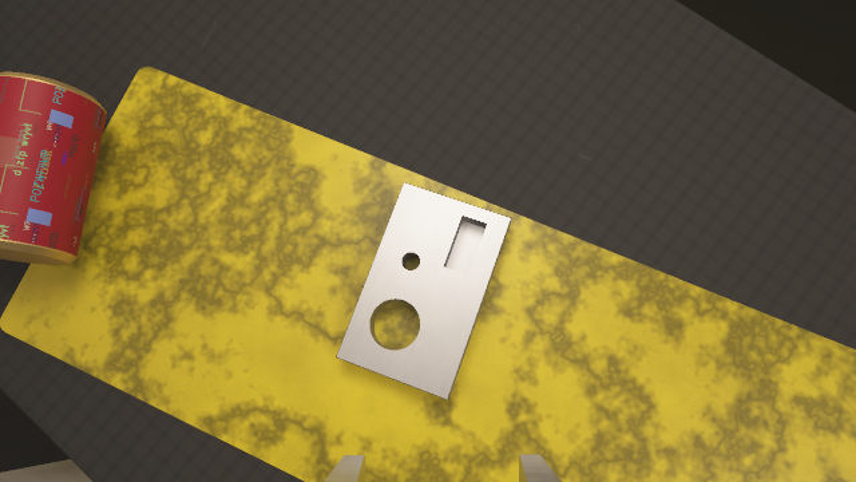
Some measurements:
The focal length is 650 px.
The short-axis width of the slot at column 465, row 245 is 0.017m.
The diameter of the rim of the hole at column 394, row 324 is 0.032m.
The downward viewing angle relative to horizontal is 77°.
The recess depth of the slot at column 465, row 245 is 0.014m.
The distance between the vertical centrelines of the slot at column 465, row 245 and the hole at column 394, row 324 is 0.066m.
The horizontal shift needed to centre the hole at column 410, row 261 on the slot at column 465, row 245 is 0.036m.
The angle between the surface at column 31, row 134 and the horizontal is 33°.
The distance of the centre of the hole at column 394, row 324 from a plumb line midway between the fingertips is 0.070m.
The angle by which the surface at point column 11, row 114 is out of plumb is 77°.
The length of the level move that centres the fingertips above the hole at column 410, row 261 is 0.100m.
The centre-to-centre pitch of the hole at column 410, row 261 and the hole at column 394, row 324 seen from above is 0.041m.
